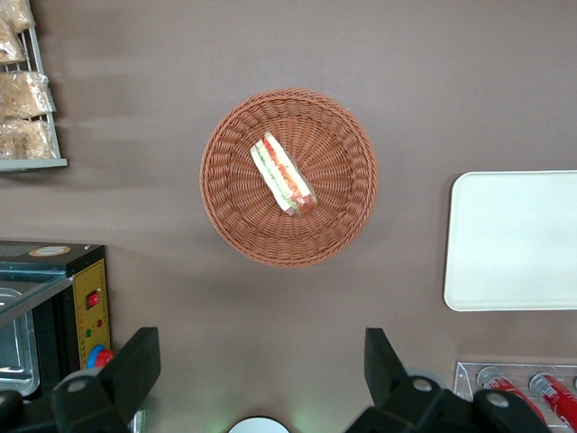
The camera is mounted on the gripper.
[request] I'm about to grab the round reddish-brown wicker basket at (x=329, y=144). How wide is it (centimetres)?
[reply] 29 cm
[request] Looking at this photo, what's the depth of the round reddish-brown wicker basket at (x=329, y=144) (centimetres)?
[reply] 60 cm
